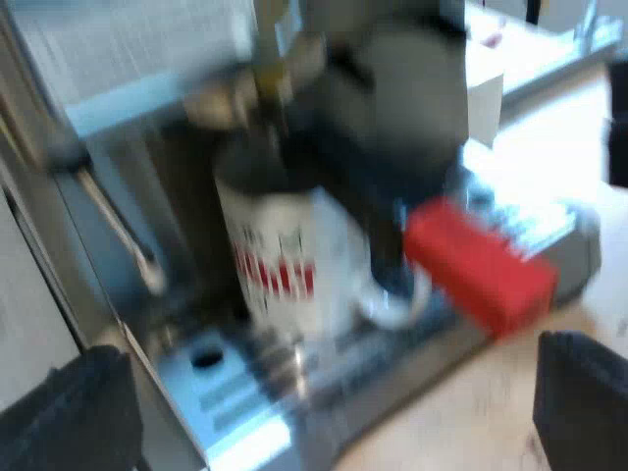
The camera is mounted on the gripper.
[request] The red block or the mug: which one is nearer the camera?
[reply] red block
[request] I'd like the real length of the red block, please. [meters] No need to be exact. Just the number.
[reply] 0.05
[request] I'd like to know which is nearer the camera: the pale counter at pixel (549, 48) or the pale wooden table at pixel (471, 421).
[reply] pale wooden table
